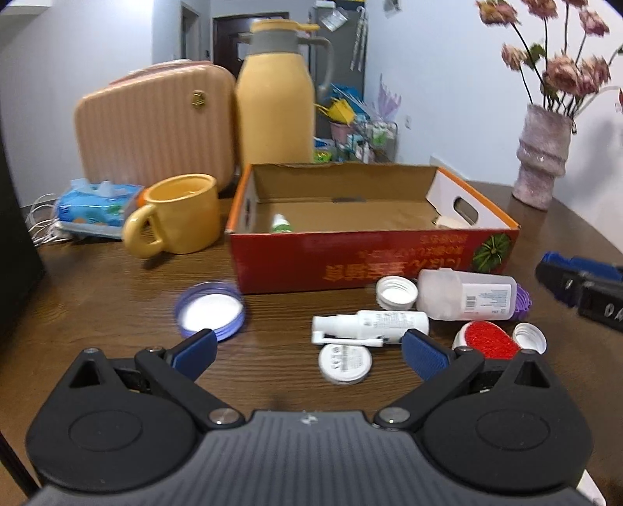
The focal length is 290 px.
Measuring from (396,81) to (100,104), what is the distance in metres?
2.032

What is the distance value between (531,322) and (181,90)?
573 millimetres

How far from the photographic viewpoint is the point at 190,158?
0.436 metres

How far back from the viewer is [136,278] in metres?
0.306

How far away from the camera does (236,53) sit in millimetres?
3546

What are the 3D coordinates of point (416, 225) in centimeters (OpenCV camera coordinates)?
(16.2, -5.2, 42.1)

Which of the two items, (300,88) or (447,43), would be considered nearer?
(300,88)

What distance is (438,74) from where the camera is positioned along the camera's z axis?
48.21 inches

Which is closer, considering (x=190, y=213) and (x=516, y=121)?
(x=190, y=213)

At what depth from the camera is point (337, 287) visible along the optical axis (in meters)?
0.295

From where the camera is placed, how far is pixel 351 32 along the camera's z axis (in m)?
2.225

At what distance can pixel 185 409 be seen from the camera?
0.061 metres

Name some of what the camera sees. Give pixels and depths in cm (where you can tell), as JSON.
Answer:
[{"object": "yellow thermos", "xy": [277, 105], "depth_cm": 41.4}, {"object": "black panel", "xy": [16, 249]}, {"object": "clear bottle", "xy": [467, 296]}, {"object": "round white lid", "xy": [345, 364], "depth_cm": 21.4}, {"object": "yellow mug", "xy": [175, 218], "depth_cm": 31.8}, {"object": "small bottle", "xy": [281, 224], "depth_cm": 35.4}]

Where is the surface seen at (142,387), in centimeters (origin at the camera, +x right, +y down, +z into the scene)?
(-5.8, 4.4, 8.2)

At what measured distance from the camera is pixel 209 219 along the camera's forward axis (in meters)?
0.351

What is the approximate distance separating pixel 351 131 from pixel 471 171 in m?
1.382

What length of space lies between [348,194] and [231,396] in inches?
14.68

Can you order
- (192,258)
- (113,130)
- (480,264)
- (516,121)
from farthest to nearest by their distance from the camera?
(516,121) → (113,130) → (192,258) → (480,264)
